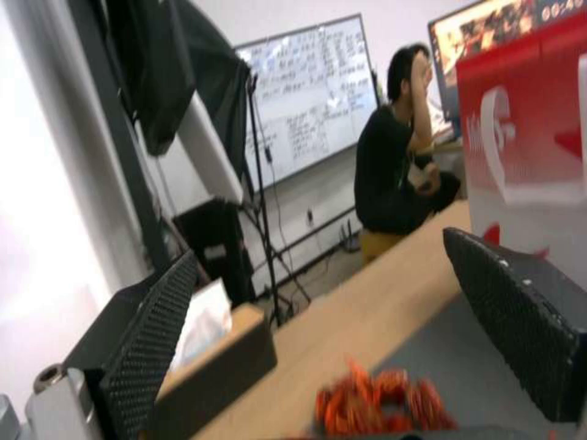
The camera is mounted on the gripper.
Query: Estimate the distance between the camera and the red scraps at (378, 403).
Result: Approx. 38.2 cm
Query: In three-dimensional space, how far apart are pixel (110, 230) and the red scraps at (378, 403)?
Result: Approx. 57.0 cm
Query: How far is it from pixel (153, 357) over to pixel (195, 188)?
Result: Approx. 270.7 cm
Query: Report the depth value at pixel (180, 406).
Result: Approx. 45.3 cm
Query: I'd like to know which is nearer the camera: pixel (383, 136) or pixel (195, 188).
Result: Pixel (383, 136)
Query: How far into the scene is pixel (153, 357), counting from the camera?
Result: Approx. 8.4 cm
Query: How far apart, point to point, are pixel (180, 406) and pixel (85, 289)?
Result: Approx. 20.7 cm
